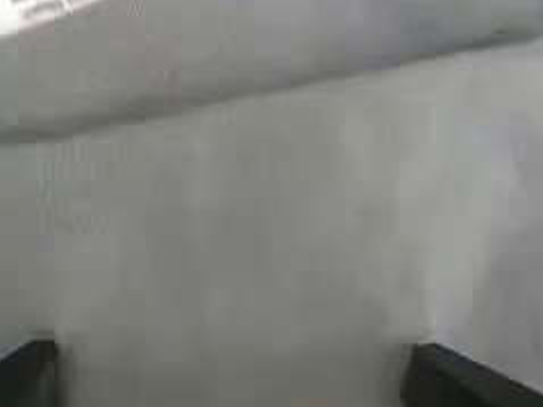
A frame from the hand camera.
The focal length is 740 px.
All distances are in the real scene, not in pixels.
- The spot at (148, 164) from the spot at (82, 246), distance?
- 1.6 centimeters
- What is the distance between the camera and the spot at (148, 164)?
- 10.9 centimeters
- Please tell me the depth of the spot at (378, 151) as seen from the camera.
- 11.2 centimeters
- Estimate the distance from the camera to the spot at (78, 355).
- 10.8 centimeters
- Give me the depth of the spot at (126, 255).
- 10.9 centimeters
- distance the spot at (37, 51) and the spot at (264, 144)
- 3.7 centimeters
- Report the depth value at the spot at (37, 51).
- 11.0 centimeters
